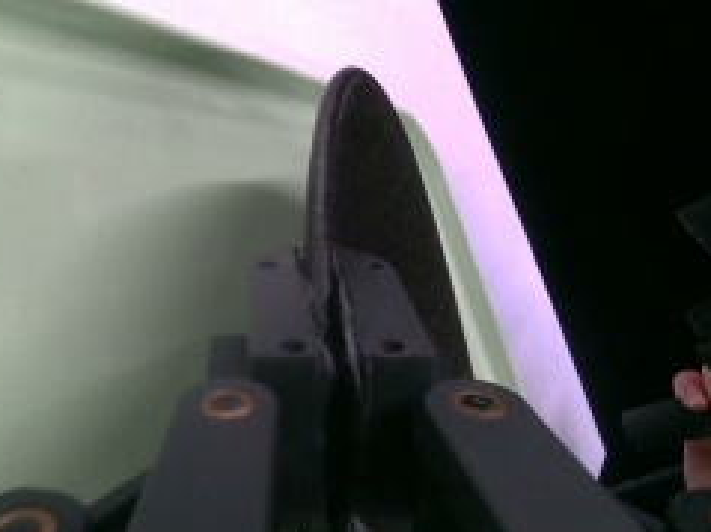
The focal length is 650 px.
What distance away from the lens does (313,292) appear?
0.101 metres

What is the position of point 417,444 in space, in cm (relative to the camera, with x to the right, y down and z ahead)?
(0.7, 2.1, 7.7)

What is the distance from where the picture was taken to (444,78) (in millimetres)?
497

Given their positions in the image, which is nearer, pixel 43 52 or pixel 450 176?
pixel 43 52

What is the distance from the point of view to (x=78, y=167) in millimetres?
138

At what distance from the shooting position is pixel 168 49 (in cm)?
17.4

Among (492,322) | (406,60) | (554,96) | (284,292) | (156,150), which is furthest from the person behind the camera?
(554,96)

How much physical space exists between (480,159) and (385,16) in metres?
0.148

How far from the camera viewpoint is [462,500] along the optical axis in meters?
0.064

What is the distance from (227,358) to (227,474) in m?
0.030

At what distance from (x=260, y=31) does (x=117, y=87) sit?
11.0 cm

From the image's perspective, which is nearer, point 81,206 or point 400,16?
point 81,206

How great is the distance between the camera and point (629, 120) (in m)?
1.091

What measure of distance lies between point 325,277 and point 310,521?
0.038 m

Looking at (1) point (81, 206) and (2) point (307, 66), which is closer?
(1) point (81, 206)

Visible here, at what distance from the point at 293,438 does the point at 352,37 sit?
0.304m

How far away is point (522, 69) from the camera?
3.710 ft

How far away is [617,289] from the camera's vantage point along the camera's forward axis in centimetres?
112.9

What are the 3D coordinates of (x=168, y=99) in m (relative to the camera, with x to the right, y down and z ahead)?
(-0.053, -0.047, 0.177)

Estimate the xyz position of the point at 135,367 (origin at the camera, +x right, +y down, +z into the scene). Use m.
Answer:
(-0.049, 0.023, 0.138)

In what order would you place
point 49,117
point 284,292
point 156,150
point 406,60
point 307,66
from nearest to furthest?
point 284,292 → point 49,117 → point 156,150 → point 307,66 → point 406,60

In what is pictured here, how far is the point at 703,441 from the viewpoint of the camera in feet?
1.271

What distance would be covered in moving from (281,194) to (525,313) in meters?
0.313
